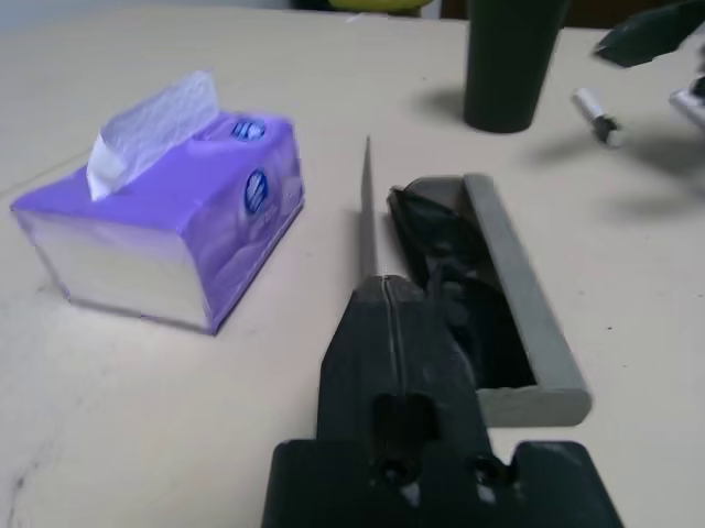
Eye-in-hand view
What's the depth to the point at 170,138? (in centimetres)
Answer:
22.7
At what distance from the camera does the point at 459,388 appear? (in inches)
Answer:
3.1
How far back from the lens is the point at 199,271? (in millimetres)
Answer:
191
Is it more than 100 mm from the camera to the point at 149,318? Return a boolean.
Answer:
True
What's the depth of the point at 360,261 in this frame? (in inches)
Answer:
9.9
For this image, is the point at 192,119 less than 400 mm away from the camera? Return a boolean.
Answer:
True
